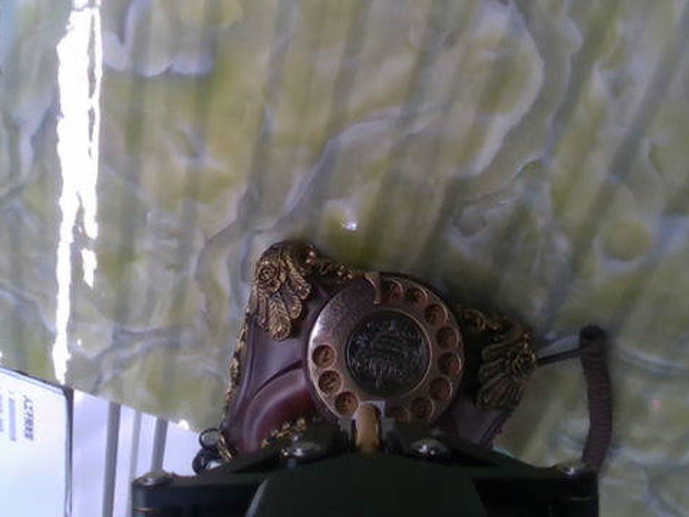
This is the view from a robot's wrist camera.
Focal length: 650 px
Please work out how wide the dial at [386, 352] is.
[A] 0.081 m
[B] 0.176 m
A
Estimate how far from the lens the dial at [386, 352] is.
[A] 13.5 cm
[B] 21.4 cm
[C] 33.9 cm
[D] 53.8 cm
C
